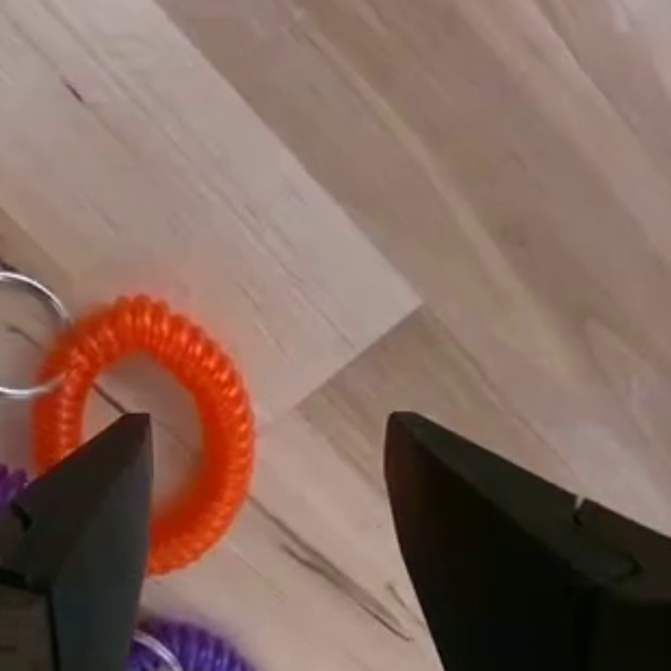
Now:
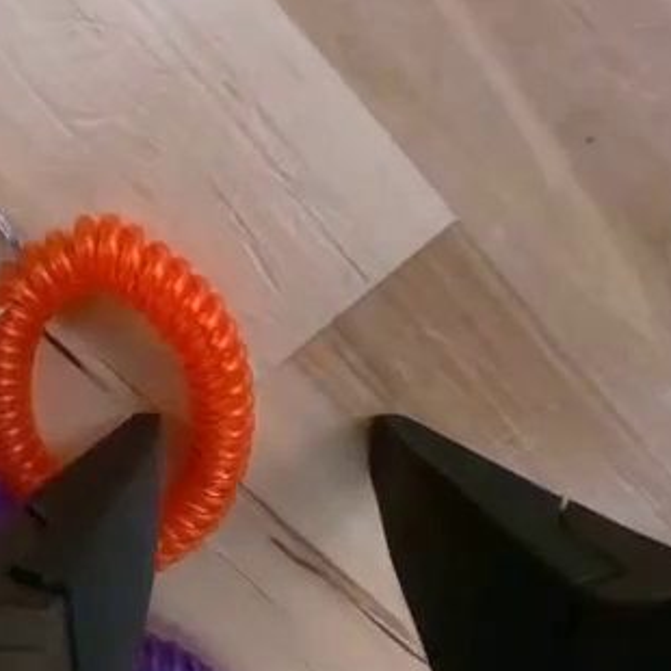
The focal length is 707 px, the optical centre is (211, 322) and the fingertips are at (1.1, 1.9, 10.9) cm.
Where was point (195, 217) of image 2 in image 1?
[221, 304]
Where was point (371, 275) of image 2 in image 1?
[357, 345]
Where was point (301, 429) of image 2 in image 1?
[303, 460]
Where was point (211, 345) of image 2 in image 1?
[223, 394]
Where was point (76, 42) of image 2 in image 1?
[128, 174]
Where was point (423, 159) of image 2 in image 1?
[397, 259]
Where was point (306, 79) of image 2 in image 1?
[306, 200]
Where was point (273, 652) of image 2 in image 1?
[284, 634]
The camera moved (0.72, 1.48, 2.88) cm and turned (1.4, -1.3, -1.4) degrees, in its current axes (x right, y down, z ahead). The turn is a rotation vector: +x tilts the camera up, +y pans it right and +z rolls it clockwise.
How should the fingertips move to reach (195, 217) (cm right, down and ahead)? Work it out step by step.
Same point in image 1: (221, 304)
Lens distortion: small
Without the rotation = (221, 304) rotated by (-1.4, 1.3, 1.4) degrees = (237, 322)
Shift in y = 322 − 217 = 105 px
Pixels from centre = 322 − 322 = 0 px
Depth = (focal length × move down − pixels from centre × move ahead) / shift = (707 × 1.48 − 0 × 2.88) / 105 = (1046.36 − 0) / 105 = 1046.36 / 105 = 10.0 cm
Right of the camera = (x − centre x) × depth / focal length = (195 − 211) × 10.0 / 707 = -0.2 cm
Down from the camera = (y − centre y) × depth / focal length = (217 − 322) × 10.0 / 707 = -1.5 cm
Offset = (right, down, depth) − fingertips = (-0.2, -1.5, 10.0) − (1.1, 1.9, 10.9) = (-1.3, -3.4, -0.9) cm
Would the fingertips close on that exact spot? no
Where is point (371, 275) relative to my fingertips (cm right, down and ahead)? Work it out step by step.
Same point in image 1: (357, 345)
Lens distortion: small
Without the rotation = (357, 345) rotated by (-1.4, 1.3, 1.4) degrees = (373, 366)
Shift in y = 366 − 275 = 91 px
Pixels from centre = 366 − 322 = 44 px
Depth = (focal length × move down − pixels from centre × move ahead) / shift = (707 × 1.48 − 44 × 2.88) / 91 = (1046.36 − 126.72) / 91 = 919.64 / 91 = 10.1 cm
Right of the camera = (x − centre x) × depth / focal length = (371 − 211) × 10.1 / 707 = 2.3 cm
Down from the camera = (y − centre y) × depth / focal length = (275 − 322) × 10.1 / 707 = -0.7 cm
Offset = (right, down, depth) − fingertips = (2.3, -0.7, 10.1) − (1.1, 1.9, 10.9) = (1.2, -2.6, -0.8) cm
Would the fingertips close on that exact spot? no
